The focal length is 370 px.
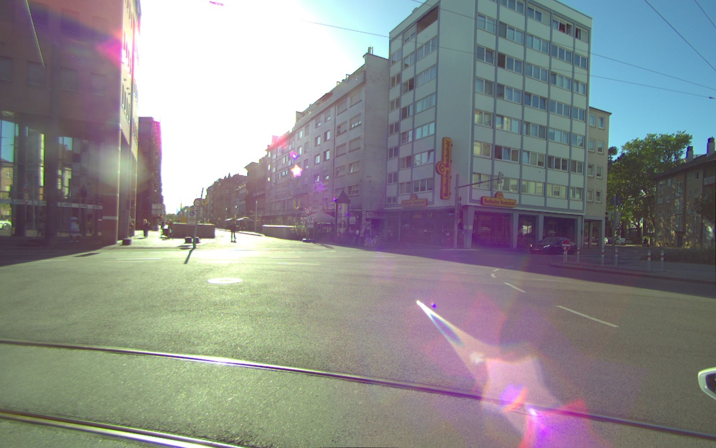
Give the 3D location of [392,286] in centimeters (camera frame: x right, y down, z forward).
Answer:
(75, 135, 859)

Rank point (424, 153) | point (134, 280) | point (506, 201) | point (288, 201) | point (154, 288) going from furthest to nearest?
1. point (288, 201)
2. point (424, 153)
3. point (506, 201)
4. point (134, 280)
5. point (154, 288)

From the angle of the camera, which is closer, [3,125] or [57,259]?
[57,259]

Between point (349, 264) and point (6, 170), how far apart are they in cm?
2139

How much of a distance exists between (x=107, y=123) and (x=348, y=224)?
29404 mm

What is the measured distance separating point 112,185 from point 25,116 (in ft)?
20.1

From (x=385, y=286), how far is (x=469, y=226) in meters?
27.0

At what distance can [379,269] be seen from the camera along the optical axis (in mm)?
12009

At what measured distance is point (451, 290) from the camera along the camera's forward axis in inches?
345

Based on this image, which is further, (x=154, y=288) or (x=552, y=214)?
(x=552, y=214)

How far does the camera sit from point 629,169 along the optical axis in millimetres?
76280

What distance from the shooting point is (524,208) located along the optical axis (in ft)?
121

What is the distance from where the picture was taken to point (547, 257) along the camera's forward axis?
83.0 ft

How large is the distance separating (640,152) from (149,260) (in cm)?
9322

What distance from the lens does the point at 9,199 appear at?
20.8m

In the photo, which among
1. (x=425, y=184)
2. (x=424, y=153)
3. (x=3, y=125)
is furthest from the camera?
(x=424, y=153)

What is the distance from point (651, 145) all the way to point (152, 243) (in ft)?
300

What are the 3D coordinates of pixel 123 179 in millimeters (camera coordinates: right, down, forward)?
(-17295, -3328, 26761)

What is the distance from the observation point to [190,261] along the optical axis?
12.1m

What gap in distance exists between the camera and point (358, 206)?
44.2m

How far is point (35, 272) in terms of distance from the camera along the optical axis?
27.8ft

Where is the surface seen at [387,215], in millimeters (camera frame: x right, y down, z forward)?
(3307, -1275, 45827)

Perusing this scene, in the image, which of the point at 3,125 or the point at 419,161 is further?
the point at 419,161
